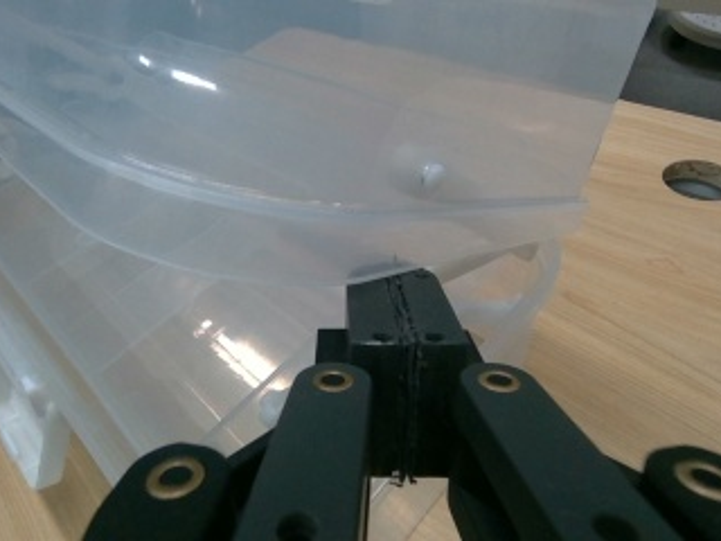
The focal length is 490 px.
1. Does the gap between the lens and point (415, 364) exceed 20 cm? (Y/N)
N.
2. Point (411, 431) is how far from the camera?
8.6 cm.
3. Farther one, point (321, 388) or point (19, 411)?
Point (19, 411).
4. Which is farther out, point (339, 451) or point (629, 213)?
Point (629, 213).
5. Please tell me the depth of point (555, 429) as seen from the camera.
6.4 cm.
